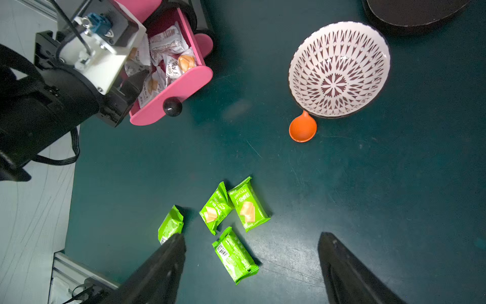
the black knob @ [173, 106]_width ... 1.2 in.
